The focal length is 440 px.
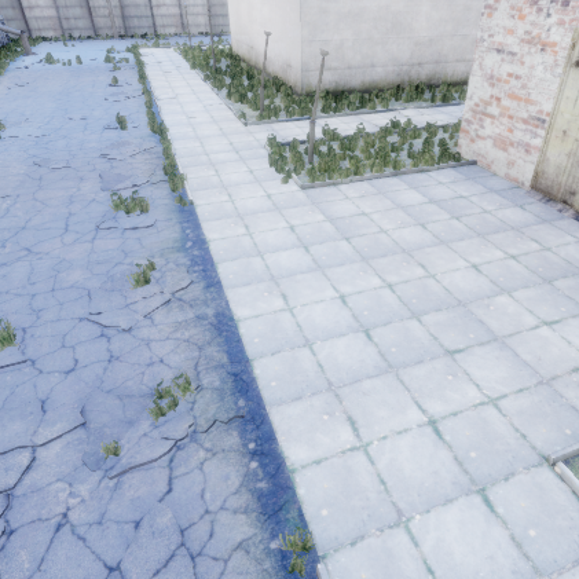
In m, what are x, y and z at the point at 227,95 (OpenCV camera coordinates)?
(-3.00, -9.63, 21.55)

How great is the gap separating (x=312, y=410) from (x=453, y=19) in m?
23.4

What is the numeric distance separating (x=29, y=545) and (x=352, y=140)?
1379 cm

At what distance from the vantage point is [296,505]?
16.7 ft

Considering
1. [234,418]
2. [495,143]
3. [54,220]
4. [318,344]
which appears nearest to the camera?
[234,418]

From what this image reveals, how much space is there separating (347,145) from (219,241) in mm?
7108

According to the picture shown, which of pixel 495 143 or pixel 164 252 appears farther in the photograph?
pixel 495 143

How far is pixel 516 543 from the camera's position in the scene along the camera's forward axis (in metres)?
4.63

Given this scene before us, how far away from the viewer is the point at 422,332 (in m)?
7.34

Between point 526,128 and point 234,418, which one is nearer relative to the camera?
point 234,418

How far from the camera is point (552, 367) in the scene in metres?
6.57

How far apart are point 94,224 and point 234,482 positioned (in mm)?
7870

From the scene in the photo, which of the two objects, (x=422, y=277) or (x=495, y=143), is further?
(x=495, y=143)

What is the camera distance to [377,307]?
26.0 ft

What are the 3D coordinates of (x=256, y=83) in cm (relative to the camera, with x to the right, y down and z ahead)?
(-175, -1135, 2376)

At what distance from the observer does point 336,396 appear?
632 centimetres

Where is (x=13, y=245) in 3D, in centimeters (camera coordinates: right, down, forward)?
(-612, -101, 1018)

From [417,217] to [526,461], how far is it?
6668 millimetres

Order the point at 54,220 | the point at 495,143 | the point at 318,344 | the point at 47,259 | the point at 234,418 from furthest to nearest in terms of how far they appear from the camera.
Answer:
the point at 495,143, the point at 54,220, the point at 47,259, the point at 318,344, the point at 234,418

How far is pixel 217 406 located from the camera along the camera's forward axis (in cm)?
624

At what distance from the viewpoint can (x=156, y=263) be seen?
9.38 meters

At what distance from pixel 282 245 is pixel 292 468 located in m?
5.39

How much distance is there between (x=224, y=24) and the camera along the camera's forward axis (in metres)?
47.3
